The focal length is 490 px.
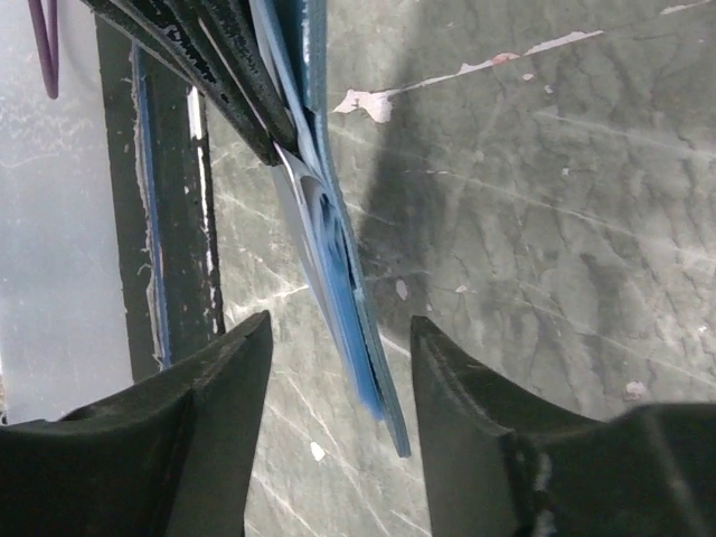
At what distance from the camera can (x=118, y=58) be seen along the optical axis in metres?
0.34

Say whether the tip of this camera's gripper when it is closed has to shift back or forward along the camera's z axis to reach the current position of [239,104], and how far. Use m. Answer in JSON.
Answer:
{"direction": "back", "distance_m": 0.030}

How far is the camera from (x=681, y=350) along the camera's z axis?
0.487 feet

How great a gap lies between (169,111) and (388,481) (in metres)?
0.26

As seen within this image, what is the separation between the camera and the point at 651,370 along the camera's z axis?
0.15 m

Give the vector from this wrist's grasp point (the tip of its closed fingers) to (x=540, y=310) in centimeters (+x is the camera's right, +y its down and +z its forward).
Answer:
(7.2, -0.3, 2.5)

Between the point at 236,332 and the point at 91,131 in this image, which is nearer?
the point at 236,332

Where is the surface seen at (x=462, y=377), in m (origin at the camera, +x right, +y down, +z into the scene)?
(0.020, 0.021, 0.094)

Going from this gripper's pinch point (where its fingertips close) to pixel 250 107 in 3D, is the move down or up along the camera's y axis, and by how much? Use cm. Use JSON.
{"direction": "up", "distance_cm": 5.8}

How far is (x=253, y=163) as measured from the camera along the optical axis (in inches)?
10.56

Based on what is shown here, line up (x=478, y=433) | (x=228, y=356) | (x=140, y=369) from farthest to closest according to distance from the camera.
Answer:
1. (x=140, y=369)
2. (x=228, y=356)
3. (x=478, y=433)

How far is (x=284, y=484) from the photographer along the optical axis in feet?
0.91

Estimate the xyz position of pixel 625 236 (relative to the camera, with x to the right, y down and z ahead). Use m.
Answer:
(0.086, -0.010, 0.155)

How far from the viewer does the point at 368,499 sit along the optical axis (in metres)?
0.24

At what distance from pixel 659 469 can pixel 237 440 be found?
0.09 m

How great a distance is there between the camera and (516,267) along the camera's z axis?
0.588 feet

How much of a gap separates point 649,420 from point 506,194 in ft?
0.51

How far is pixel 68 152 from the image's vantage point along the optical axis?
418 mm

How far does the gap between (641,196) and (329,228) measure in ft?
0.35

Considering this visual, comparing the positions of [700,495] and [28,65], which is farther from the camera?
[28,65]

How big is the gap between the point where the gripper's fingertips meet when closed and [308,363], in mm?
112

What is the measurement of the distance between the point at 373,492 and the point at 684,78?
20.9 cm

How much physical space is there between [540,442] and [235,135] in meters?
0.27

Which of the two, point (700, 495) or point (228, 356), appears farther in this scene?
point (228, 356)

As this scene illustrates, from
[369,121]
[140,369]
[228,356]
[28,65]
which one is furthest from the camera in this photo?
[28,65]

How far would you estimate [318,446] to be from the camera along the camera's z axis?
0.842 feet

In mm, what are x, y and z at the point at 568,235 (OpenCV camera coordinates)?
(72, -11, 166)
